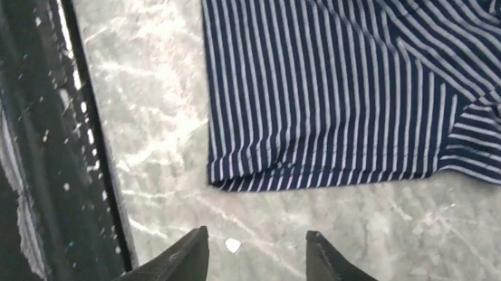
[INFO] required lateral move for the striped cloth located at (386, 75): right
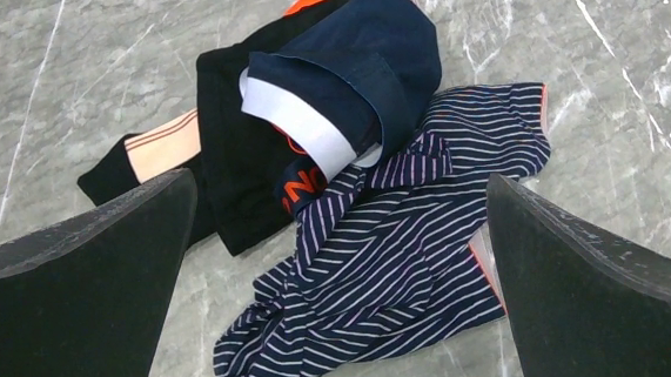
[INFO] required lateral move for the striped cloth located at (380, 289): right
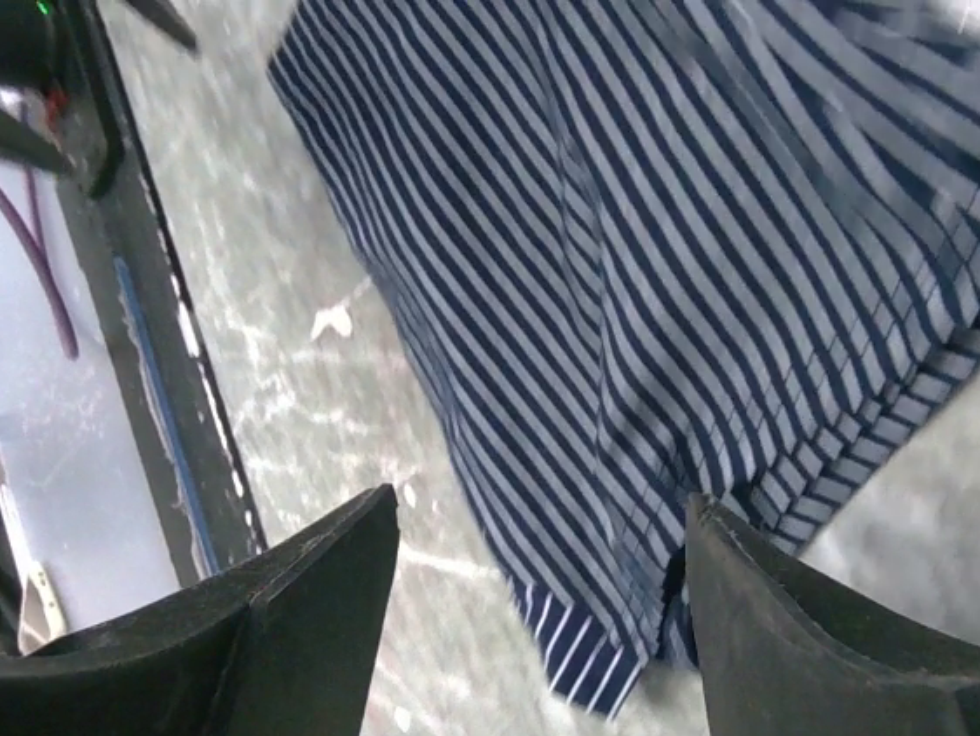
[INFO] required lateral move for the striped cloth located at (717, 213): right
